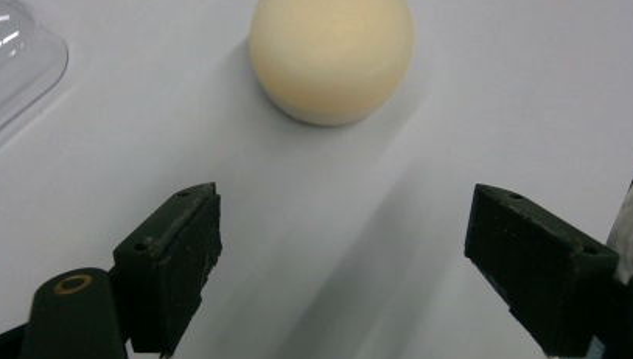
(1) Where in the image can you see the ball?
Solution: (332,55)
